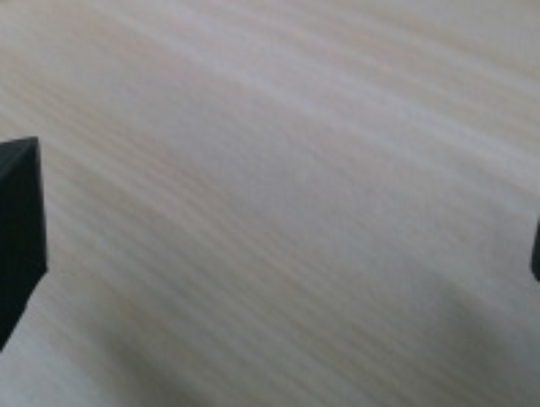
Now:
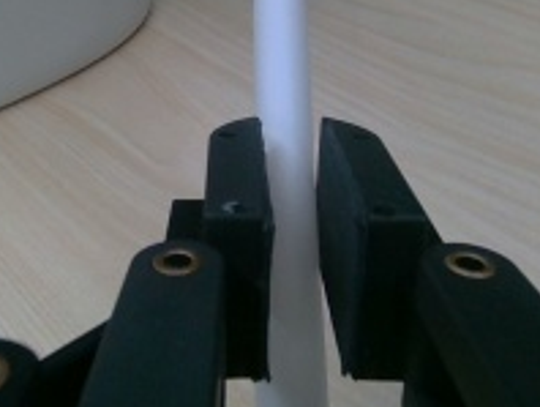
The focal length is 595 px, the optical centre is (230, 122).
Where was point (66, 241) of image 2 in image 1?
out of view
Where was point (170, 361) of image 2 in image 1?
on the gripper
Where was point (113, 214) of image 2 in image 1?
out of view
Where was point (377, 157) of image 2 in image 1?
on the gripper
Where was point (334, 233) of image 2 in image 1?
on the gripper
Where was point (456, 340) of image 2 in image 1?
on the gripper
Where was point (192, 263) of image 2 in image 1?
on the gripper
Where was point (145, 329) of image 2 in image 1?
on the gripper
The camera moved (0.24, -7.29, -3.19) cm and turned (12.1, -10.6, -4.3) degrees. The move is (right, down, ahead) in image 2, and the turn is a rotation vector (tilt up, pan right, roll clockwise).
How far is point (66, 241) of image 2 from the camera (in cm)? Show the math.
Same point in image 1: out of view, so can't triangulate
Depth ≈ 23.1 cm
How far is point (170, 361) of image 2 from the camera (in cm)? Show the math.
Same point in image 1: it moves with the camera, so can't triangulate
Depth ≈ 5.4 cm
